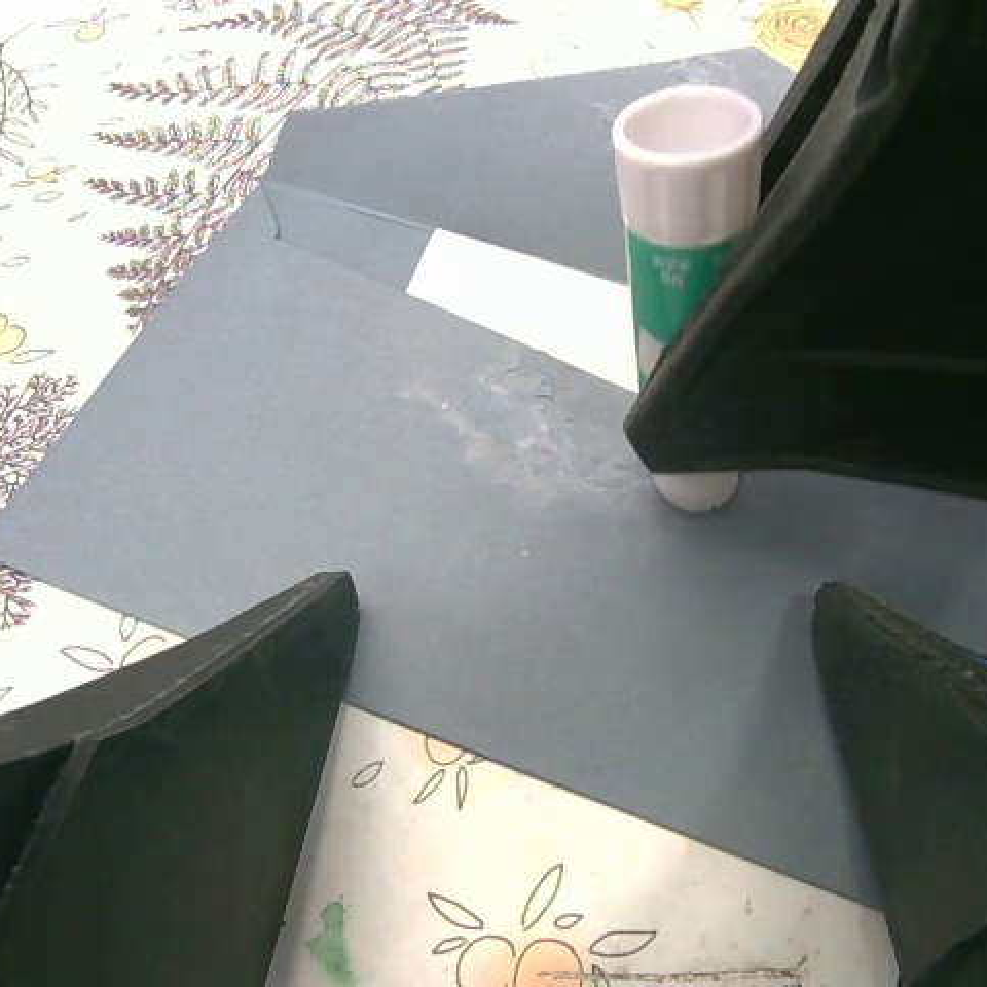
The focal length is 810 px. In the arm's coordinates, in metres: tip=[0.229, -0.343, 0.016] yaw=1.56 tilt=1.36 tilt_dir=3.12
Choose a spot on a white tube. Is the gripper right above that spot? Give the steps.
White tube: pixel (685, 142)
Spot straight below the gripper: (582, 605)
Offset right in the image ≈ 0.011 m
Offset up in the image ≈ 0.039 m
Image right, in the arm's axes = (cos(yaw), sin(yaw)) = (cos(1.56), sin(1.56)) = (0.011, 1.000)
Image up, in the arm's axes = (-sin(yaw), cos(yaw)) = (-1.000, 0.011)
Move = offset right × image right + offset up × image up = 0.011 × (0.011, 1.000) + 0.039 × (-1.000, 0.011) = (-0.039, 0.011) m
New position = tip + move = (0.229, -0.343) + (-0.039, 0.011) = (0.190, -0.332) m
Length of the move = √((-0.039)² + 0.011²) = 0.041 m
Lined up (within 0.02 m)? 0.041 ≥ 0.02, so no
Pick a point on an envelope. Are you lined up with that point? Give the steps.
Envelope: pixel (303, 420)
Spot straight below the gripper: (582, 605)
Offset right in the image ≈ -0.060 m
Offset up in the image ≈ 0.040 m
Image right, in the arm's axes = (cos(yaw), sin(yaw)) = (cos(1.56), sin(1.56)) = (0.011, 1.000)
Image up, in the arm's axes = (-sin(yaw), cos(yaw)) = (-1.000, 0.011)
Move = offset right × image right + offset up × image up = -0.060 × (0.011, 1.000) + 0.040 × (-1.000, 0.011) = (-0.041, -0.060) m
New position = tip + move = (0.229, -0.343) + (-0.041, -0.060) = (0.188, -0.403) m
Length of the move = √((-0.041)² + (-0.060)²) = 0.073 m
Lined up (within 0.02 m)? 0.073 ≥ 0.02, so no
